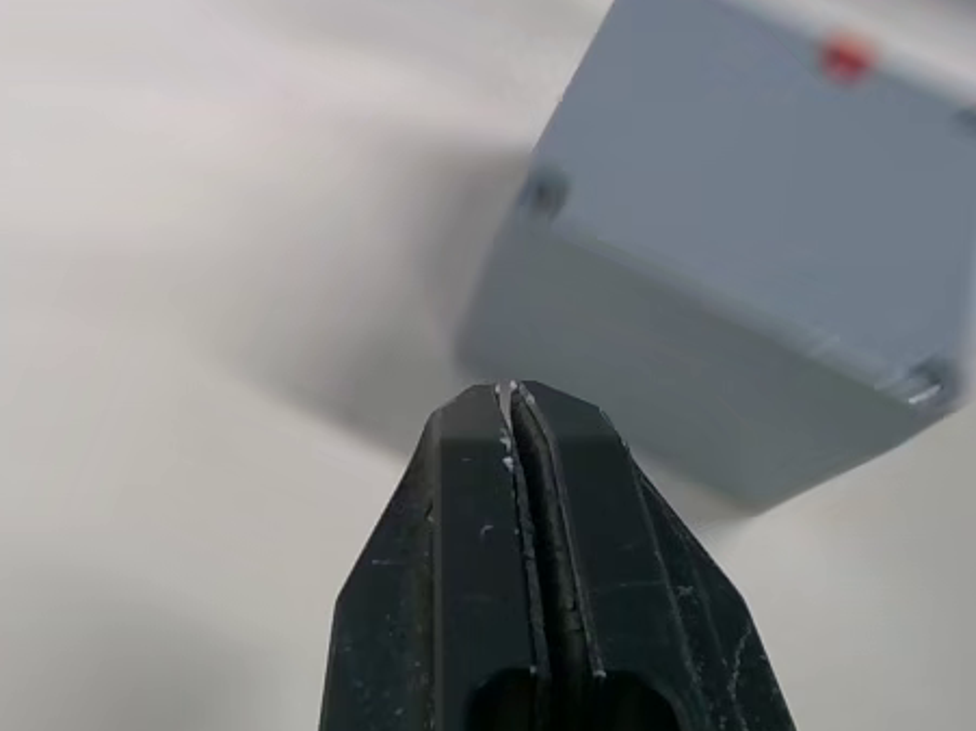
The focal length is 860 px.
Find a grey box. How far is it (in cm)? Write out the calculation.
Location: (734, 256)
Endpoints: (535, 150), (969, 352)
Span in pixels = sqrt((969 - 535)**2 + (352 - 150)**2) = 479 px
True span ~ 7.6 cm
Depth = focal length * true span / span in pixels = 860 * 7.6 / 479 = 13.6 cm
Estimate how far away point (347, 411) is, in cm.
17.4
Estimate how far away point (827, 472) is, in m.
0.153
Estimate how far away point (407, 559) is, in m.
0.066
